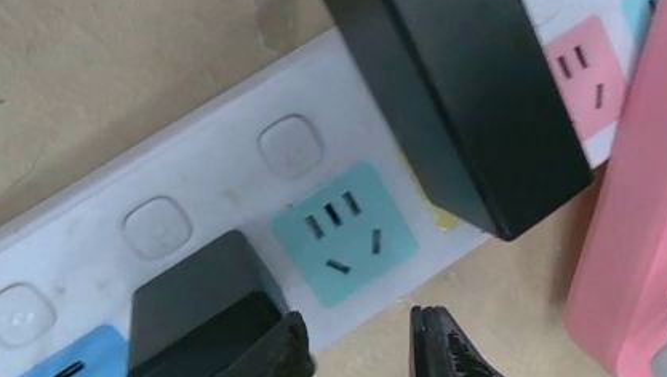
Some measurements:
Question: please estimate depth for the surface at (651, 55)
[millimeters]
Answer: 201 millimeters

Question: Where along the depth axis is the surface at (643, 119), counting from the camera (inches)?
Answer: 8 inches

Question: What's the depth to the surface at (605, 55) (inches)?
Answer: 8 inches

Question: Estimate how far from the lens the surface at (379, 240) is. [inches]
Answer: 8 inches

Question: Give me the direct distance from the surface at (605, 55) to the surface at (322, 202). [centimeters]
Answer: 10 centimeters

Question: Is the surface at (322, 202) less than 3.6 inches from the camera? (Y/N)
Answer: N

